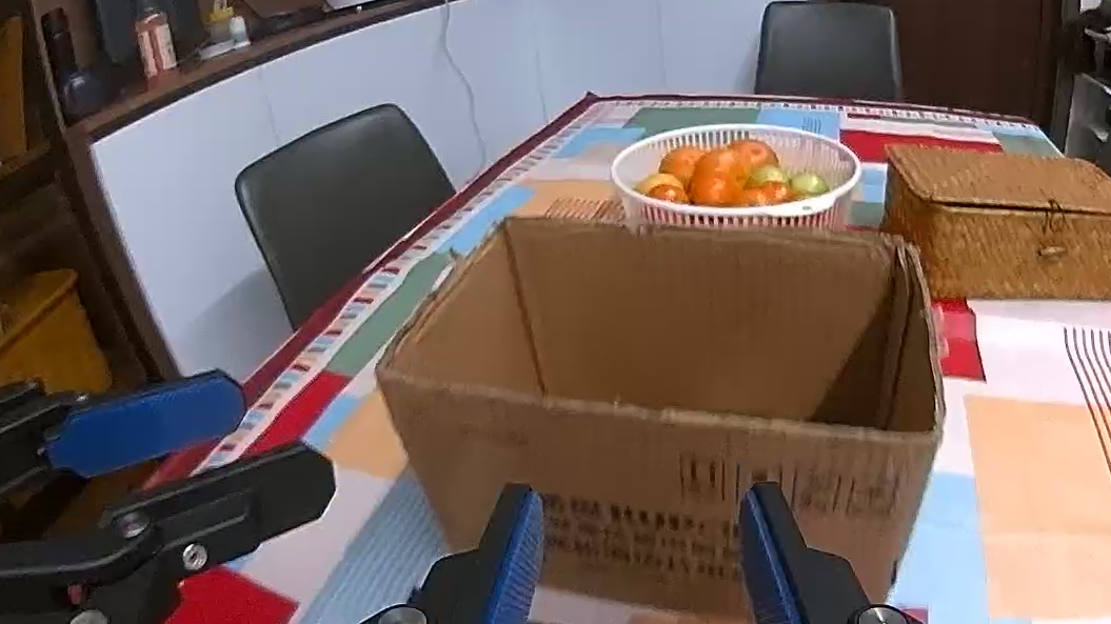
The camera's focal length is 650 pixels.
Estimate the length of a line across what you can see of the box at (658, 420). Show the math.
Actual size ~ 19.5 cm
Endpoints: (650, 603), (667, 227)
Apparent size = sqrt((667 - 650)**2 + (603 - 227)**2) = 376 px
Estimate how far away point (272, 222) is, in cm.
79.5
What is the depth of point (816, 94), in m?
1.551
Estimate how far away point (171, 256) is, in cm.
85.5
